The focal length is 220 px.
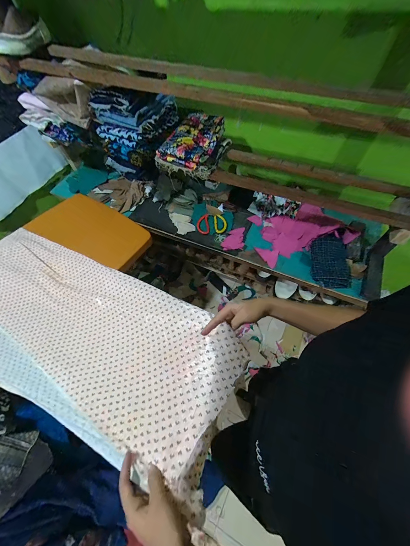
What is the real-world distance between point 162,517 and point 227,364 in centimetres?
21.4

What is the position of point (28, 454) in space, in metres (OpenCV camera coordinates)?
(-0.594, 0.612, 0.733)

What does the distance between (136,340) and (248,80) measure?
84.2 centimetres

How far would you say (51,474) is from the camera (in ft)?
2.448

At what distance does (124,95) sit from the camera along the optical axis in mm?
730

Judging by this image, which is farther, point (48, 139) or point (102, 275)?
point (48, 139)

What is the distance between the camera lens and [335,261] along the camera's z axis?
0.848m

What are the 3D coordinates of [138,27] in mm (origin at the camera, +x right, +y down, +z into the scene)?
(-281, -1038, 920)

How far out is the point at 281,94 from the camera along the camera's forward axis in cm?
63.5

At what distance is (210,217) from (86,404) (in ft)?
2.581

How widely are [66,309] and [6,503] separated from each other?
1.860ft

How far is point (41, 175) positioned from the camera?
3.935ft

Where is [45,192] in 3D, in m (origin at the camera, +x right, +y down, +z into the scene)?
(-0.839, -0.423, 1.144)

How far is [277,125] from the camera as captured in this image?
0.837 m

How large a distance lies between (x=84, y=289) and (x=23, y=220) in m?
0.751

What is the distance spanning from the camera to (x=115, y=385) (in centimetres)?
45.8

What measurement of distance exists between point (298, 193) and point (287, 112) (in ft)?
0.731

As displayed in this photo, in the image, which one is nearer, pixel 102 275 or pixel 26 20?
pixel 102 275

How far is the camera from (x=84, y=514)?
0.749 metres

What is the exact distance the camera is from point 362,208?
0.640m

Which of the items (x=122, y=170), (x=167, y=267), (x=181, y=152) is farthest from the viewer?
(x=167, y=267)

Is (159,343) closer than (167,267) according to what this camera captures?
Yes

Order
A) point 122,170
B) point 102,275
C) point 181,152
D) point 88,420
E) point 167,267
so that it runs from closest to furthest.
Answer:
point 88,420
point 102,275
point 181,152
point 122,170
point 167,267
